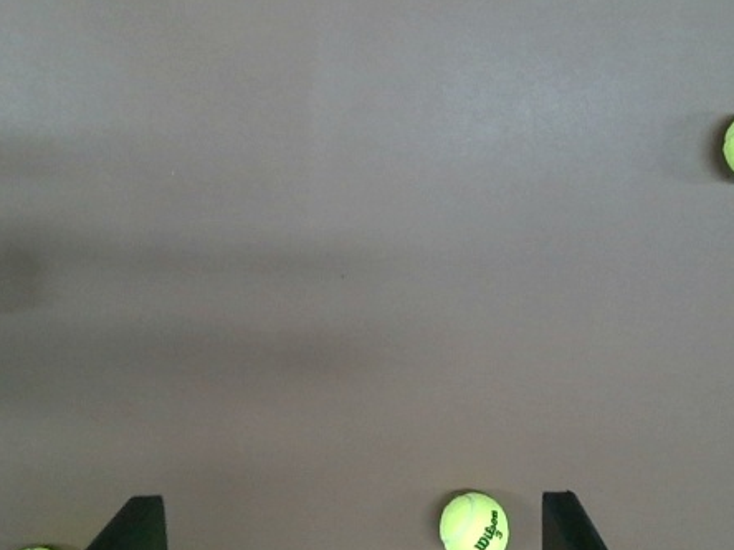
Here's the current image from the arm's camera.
[request] how far is the spot at pixel (471,384) from the spot at pixel (253,501) in real life
I need it in meters. Roughly is fine. Tell me briefly.
[reply] Approximately 0.26m.
[request] Range to the spot at pixel (691,86) in meters? Roughly is fine. Tell me briefly.
[reply] Approximately 0.57m.
[request] what is distance of the spot at pixel (291,355) to the camera
I need it in meters. Roughly is fine. Tell me briefly.
[reply] Maybe 0.65m.
[request] Please tell me the depth of the spot at pixel (131,531) as seen from the camera. I need it in meters. Roughly is fine. Tell me briefly.
[reply] 0.14m, roughly.
[request] distance from camera to the spot at pixel (387,319) in meters? Roughly is fine. Tell me briefly.
[reply] Roughly 0.64m.
[request] How far is the spot at pixel (534,45) from me, looking through this camera in meters? Roughly is fine. Tell me briefly.
[reply] Maybe 0.58m.
